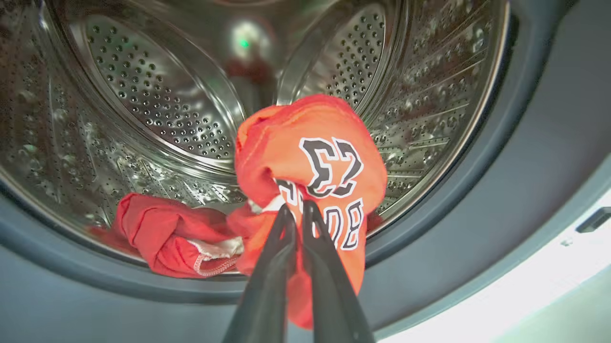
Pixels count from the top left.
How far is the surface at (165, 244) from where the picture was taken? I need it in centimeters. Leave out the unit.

18.7

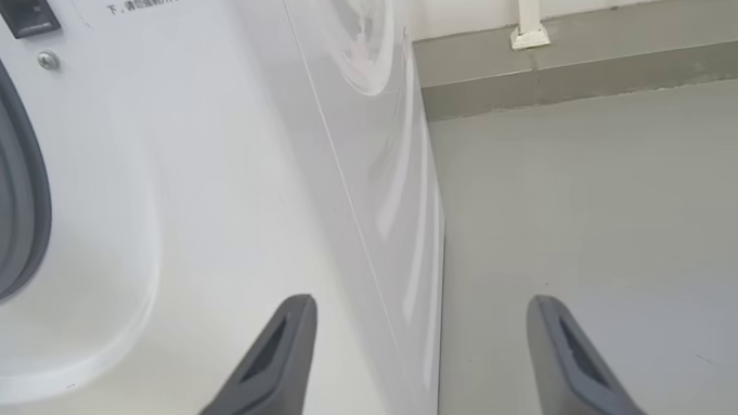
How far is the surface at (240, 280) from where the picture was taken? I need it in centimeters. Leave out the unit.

28.1

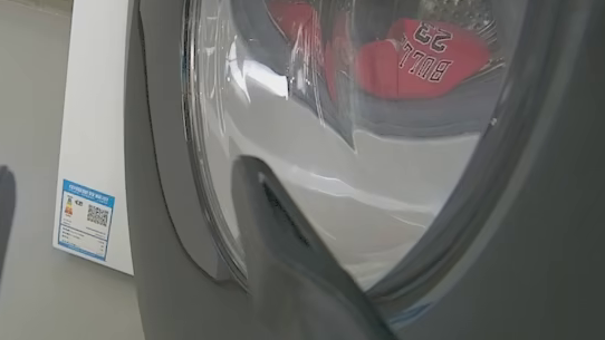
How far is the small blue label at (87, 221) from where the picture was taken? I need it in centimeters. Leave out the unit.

60.0

